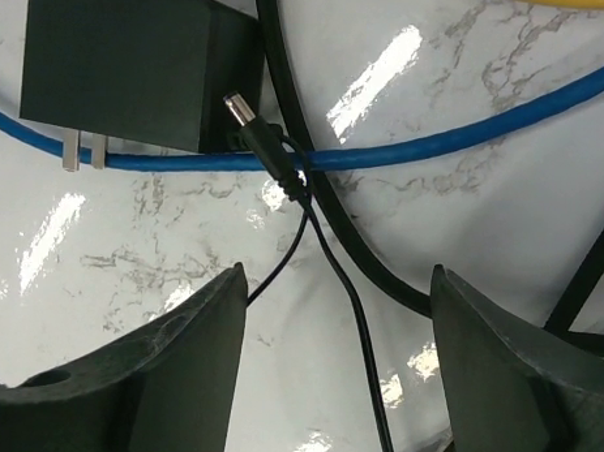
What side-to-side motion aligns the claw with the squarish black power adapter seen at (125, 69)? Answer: left: 6.3 centimetres
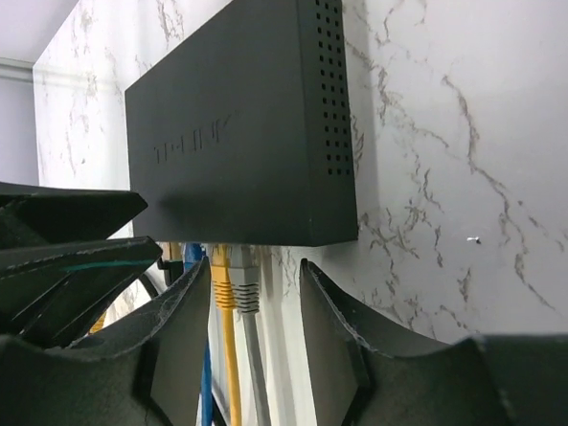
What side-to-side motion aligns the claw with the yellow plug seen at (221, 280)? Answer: left: 1.6 centimetres
